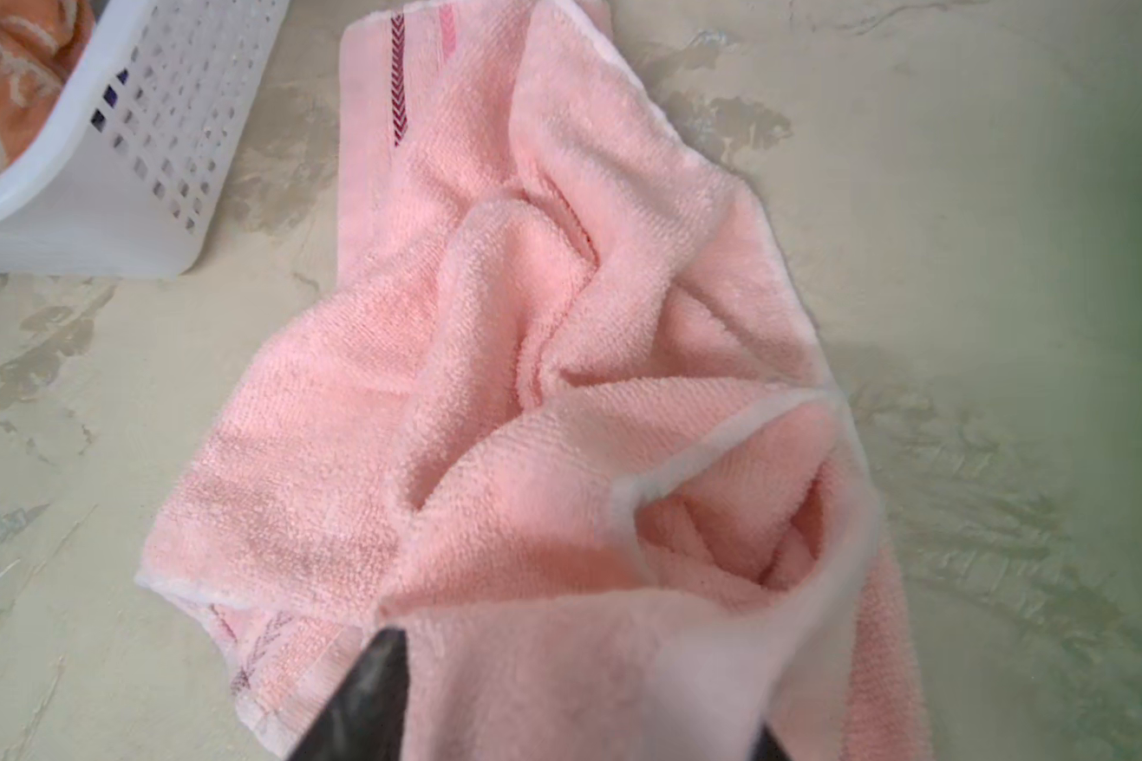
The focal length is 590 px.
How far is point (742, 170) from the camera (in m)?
0.259
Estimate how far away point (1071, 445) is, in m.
0.198
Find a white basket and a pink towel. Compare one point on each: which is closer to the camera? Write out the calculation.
White basket: at (103, 202), depth ~ 22.2 cm
Pink towel: at (537, 455), depth ~ 15.2 cm
Depths: 15.2 < 22.2
Closer to the camera: pink towel
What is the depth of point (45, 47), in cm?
32.4
